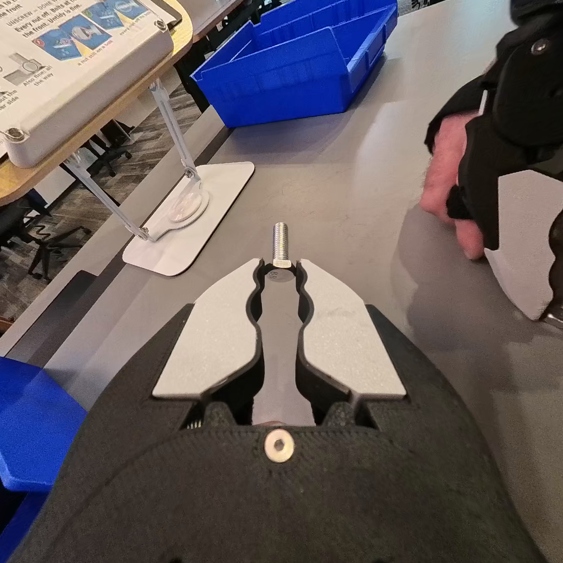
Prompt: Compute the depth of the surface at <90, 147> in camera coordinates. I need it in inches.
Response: The surface at <90, 147> lies at roughly 121.8 inches from the camera.

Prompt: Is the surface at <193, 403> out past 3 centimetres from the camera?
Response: yes

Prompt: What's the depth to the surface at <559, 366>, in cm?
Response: The surface at <559, 366> has a depth from the camera of 13.5 centimetres.

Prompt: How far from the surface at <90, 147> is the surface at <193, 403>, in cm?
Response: A straight line from the surface at <193, 403> to the surface at <90, 147> would be 430.5 centimetres long.

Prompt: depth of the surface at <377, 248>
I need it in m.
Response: Along the camera's viewing axis, the surface at <377, 248> is 0.221 metres out.

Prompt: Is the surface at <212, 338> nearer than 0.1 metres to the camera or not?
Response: yes

